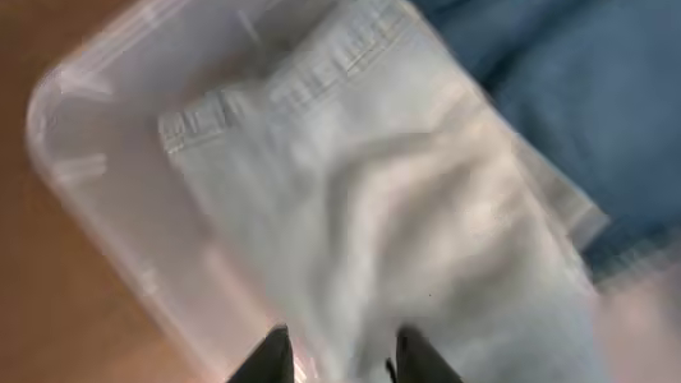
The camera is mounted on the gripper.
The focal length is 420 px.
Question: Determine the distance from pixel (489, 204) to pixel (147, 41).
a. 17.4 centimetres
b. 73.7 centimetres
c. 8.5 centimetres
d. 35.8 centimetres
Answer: a

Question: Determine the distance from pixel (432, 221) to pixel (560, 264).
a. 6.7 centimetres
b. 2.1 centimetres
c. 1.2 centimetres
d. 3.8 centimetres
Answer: a

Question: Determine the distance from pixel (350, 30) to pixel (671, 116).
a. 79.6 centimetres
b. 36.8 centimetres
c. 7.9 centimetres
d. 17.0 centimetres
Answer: d

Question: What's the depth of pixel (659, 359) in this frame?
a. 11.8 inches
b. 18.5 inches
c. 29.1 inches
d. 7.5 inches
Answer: a

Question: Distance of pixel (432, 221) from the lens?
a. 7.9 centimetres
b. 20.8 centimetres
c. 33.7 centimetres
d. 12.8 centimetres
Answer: b

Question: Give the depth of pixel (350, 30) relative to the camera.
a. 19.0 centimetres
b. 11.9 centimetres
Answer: a

